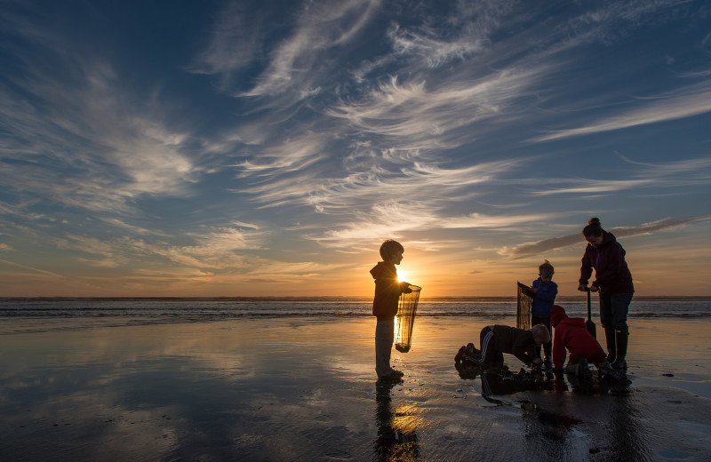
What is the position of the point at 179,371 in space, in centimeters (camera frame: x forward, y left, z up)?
(652, 287, -231)

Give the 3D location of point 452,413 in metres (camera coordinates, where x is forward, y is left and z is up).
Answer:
(4.13, -1.01, -1.89)

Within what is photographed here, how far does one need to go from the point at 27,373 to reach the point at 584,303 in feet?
172

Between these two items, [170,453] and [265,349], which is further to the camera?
[265,349]

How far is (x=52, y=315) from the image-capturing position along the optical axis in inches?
952

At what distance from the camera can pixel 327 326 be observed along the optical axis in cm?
1647

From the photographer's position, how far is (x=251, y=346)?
32.1 ft

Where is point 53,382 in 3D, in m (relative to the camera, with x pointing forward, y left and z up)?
(5.73, 4.34, -2.18)

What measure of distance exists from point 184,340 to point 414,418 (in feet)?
28.7

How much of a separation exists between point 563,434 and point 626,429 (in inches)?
25.0

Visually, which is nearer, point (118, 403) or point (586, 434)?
point (586, 434)

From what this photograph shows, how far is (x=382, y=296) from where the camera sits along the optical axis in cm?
658

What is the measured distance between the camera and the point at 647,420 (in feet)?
12.7

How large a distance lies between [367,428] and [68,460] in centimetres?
235

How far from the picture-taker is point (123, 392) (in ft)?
16.9

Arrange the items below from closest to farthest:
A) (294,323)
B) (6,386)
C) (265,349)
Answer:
(6,386)
(265,349)
(294,323)

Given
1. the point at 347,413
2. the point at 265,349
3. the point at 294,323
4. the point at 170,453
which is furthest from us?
the point at 294,323

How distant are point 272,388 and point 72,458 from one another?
8.58 ft

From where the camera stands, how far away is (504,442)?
325 cm

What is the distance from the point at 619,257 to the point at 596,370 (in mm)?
1971

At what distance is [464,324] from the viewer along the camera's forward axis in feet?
56.5

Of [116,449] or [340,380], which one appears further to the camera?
[340,380]

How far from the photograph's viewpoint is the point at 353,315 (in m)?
26.6
